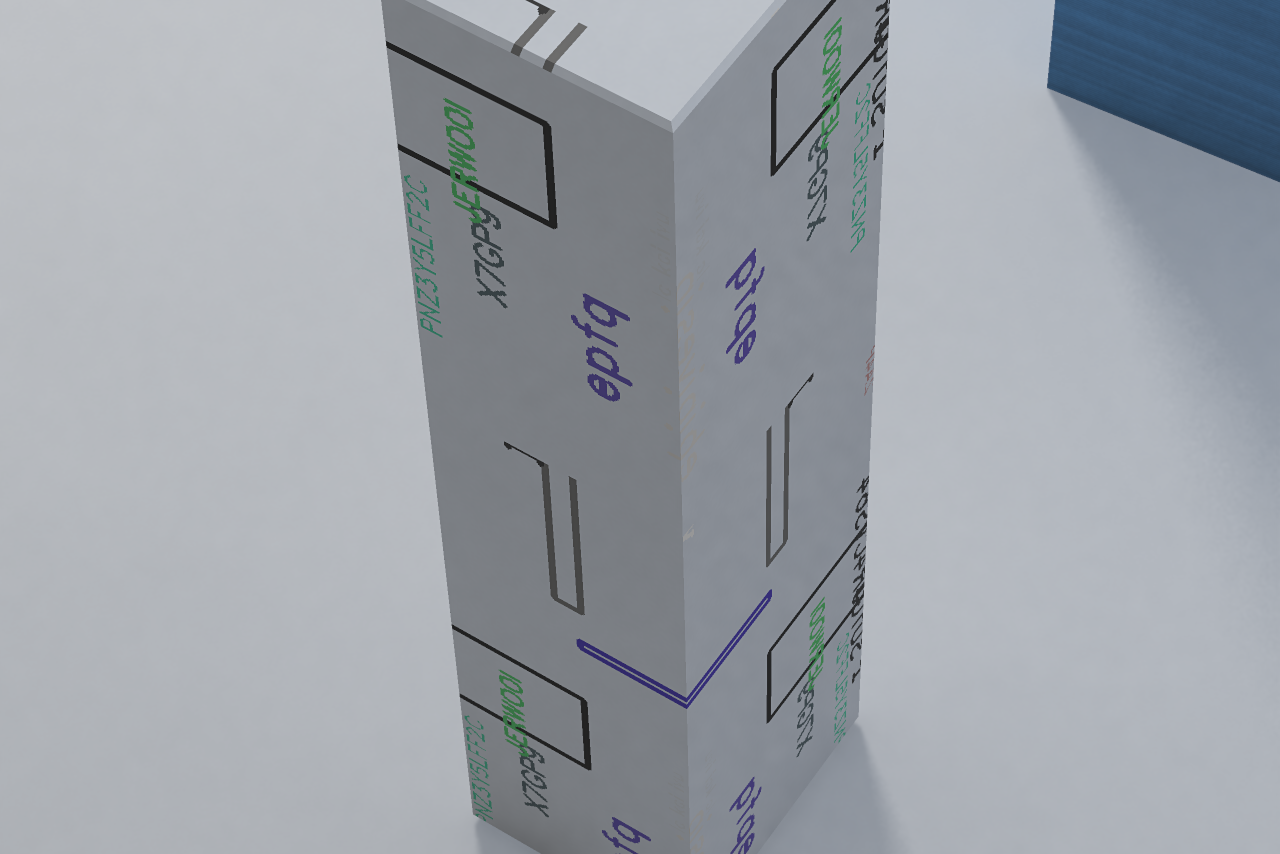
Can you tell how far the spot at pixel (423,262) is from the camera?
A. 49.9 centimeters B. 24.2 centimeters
A.
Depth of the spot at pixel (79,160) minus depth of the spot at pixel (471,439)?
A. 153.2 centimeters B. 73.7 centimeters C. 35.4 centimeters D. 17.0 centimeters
D.
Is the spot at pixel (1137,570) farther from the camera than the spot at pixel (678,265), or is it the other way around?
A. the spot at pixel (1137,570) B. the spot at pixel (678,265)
A.
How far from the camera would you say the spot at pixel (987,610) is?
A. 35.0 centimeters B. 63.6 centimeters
B.
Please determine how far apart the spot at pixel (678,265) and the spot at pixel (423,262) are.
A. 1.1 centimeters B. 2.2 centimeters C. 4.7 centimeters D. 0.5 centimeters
C.
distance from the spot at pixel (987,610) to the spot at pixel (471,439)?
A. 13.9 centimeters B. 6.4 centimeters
A.
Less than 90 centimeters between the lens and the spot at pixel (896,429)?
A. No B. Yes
B.
